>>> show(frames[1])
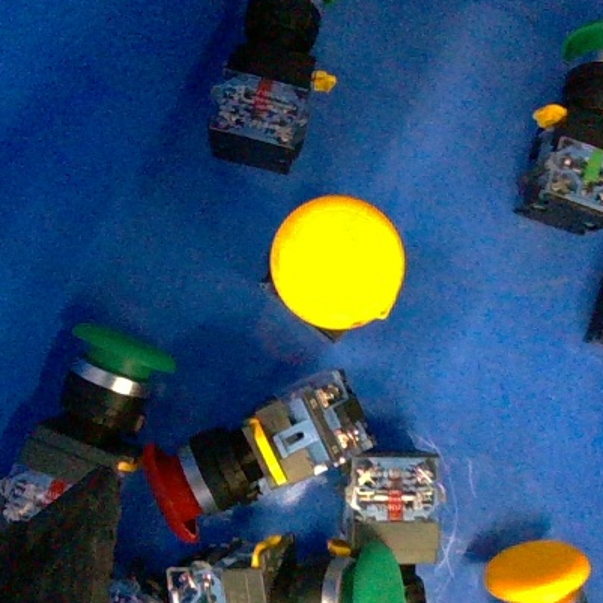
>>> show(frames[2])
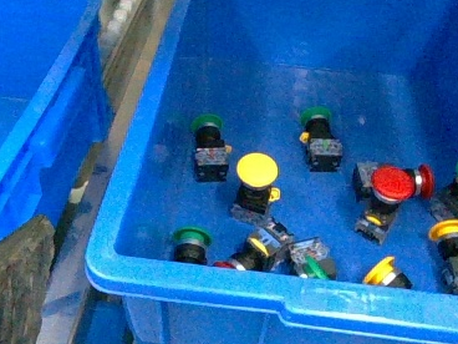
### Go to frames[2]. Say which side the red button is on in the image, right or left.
right

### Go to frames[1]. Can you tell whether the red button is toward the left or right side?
left

